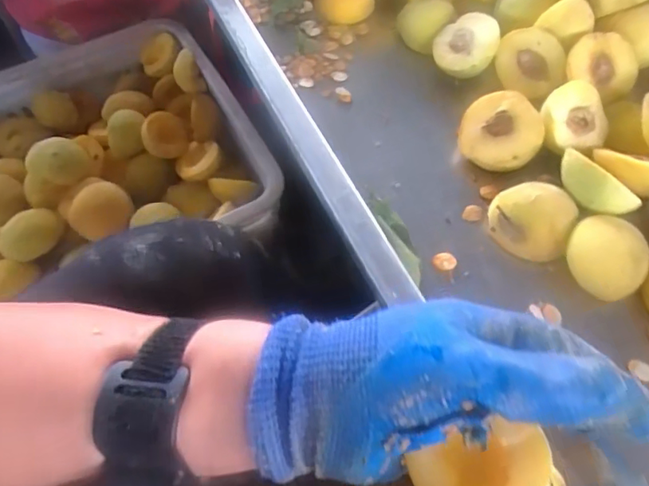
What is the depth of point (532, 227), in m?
0.374
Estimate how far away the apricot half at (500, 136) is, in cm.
43.1
